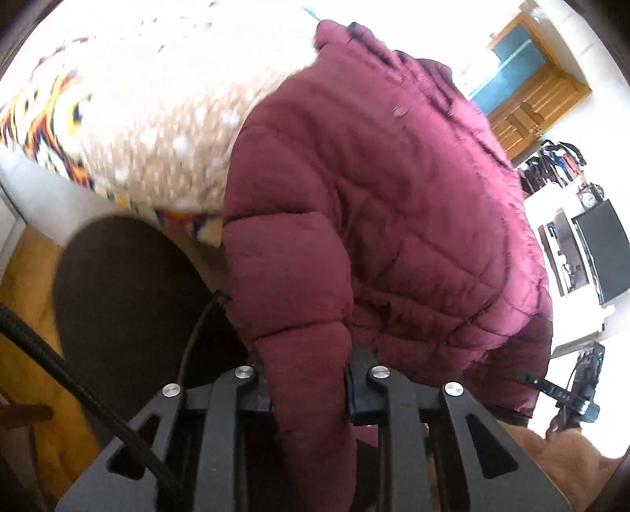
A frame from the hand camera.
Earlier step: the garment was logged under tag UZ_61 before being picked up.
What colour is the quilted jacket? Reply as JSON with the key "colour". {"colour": "maroon"}
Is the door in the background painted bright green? No, the door is brown wood.
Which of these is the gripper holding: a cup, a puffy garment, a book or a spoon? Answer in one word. Garment
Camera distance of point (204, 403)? 6.1 centimetres
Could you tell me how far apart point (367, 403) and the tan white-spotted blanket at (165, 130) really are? 19.0 centimetres
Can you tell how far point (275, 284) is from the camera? 8.9 centimetres
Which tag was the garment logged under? Tag UZ_61
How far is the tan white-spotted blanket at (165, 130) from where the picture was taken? 12.6 centimetres
